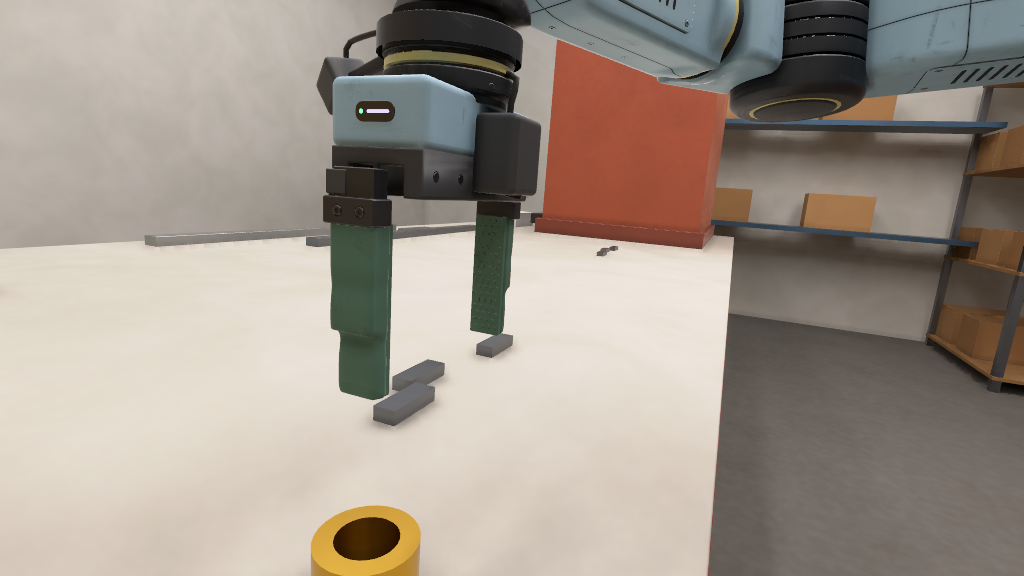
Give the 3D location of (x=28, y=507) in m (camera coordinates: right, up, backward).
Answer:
(-0.312, -0.141, -0.329)

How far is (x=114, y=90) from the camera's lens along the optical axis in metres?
3.17

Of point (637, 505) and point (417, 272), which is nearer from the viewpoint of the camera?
point (637, 505)

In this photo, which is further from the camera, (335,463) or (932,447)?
(932,447)

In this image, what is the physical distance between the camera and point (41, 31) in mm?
2812

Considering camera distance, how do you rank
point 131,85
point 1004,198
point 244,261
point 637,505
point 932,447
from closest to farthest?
point 637,505
point 244,261
point 932,447
point 131,85
point 1004,198

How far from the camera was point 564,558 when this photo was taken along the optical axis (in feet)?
1.04

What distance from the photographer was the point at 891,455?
2.36 m

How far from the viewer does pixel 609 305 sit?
107.7 centimetres

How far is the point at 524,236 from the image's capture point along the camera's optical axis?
8.477 ft

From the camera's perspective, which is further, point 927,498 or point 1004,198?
point 1004,198

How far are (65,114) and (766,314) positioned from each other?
570.9 cm

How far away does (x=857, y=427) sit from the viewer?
2.64 m

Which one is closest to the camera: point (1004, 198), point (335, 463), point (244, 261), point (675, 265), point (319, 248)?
point (335, 463)

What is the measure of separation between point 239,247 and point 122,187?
2.52 metres

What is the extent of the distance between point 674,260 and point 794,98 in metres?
1.68

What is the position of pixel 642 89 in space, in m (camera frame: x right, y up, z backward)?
(0.667, 1.015, -2.612)

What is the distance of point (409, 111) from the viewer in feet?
0.65

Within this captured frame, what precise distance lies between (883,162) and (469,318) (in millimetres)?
5125

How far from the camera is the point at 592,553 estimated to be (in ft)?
1.06

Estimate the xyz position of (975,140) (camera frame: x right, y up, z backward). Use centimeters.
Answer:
(377.8, 120.2, -416.2)

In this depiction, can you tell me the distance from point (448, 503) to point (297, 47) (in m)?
4.93

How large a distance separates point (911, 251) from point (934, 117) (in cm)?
114.9
